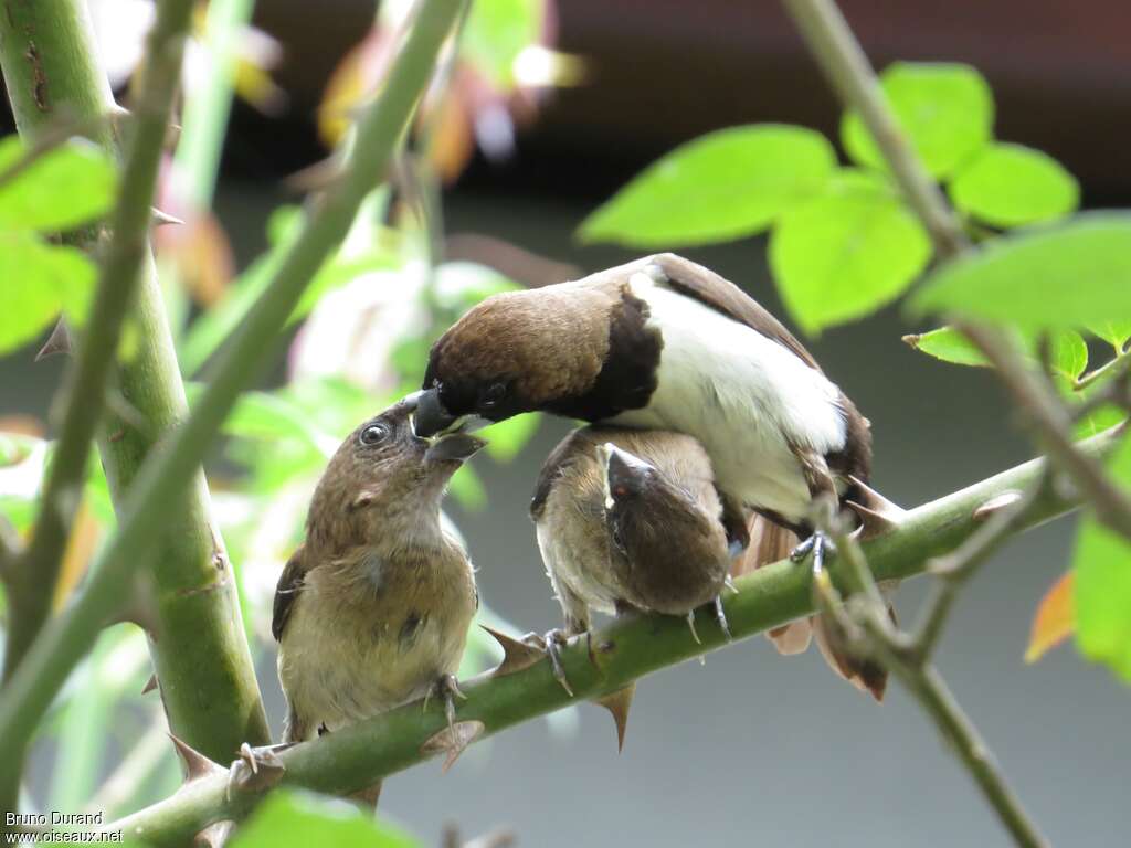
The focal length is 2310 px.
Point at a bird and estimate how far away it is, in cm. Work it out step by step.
Location: (669, 385)
Edges: (473, 308), (866, 477)
Span in the image = √((866 - 473)² + (477 - 308)²) = 428 px
Real span ≈ 7.1 cm
Distance from the camera = focal length × real span / span in the image = 2310 × 7.1 / 428 = 38.3 cm
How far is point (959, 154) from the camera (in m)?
0.205
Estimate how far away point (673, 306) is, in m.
0.392
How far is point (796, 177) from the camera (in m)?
0.202
